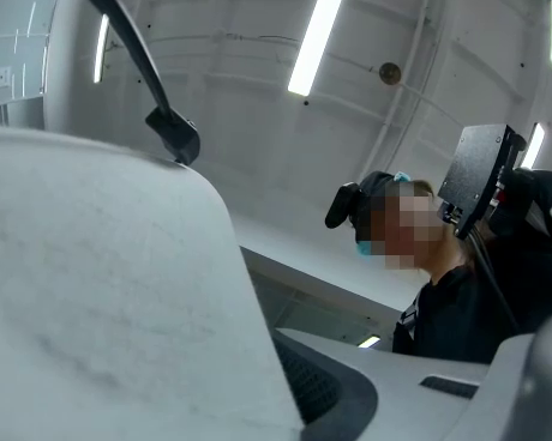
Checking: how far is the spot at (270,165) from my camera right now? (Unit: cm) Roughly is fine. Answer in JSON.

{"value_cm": 243}

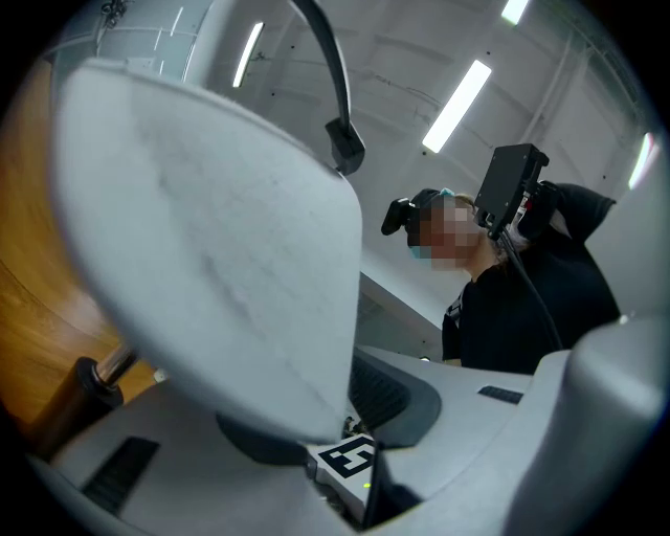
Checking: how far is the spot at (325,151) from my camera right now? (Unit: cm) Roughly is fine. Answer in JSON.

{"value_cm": 217}

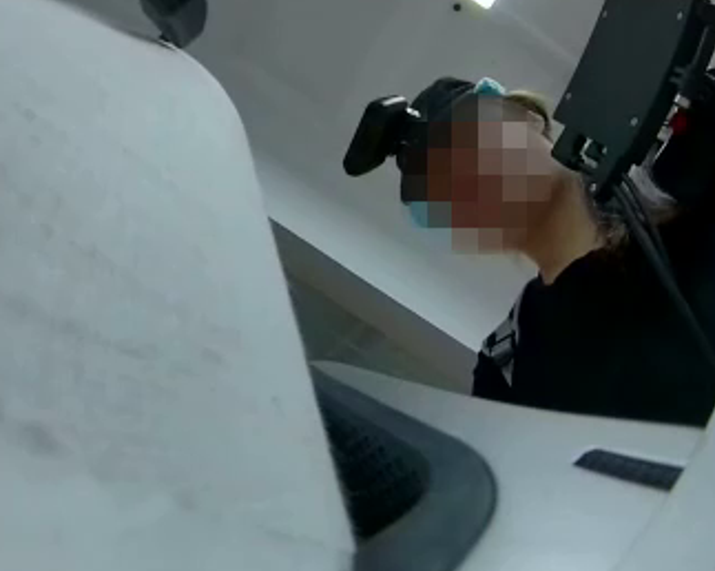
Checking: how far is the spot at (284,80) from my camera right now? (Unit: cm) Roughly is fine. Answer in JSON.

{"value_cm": 214}

